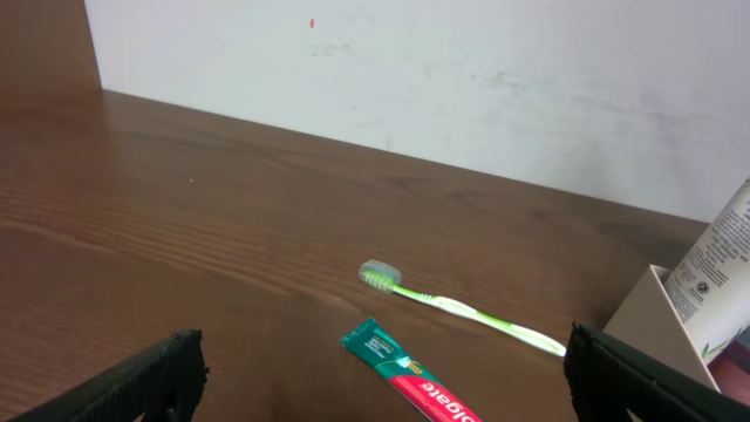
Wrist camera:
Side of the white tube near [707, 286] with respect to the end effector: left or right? right
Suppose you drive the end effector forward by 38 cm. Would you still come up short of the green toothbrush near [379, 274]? nope
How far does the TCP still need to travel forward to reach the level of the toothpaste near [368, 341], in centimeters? about 14.6 cm
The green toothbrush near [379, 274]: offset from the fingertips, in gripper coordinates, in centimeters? 0.2 cm right; 13.7 cm down; 22.2 cm forward
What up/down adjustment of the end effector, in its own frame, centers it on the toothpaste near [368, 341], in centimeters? 14.5 cm down
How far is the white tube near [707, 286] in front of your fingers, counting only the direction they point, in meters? about 0.126 m
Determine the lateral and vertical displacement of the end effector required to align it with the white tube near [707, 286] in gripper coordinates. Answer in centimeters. 21.3 cm right; 7.8 cm down
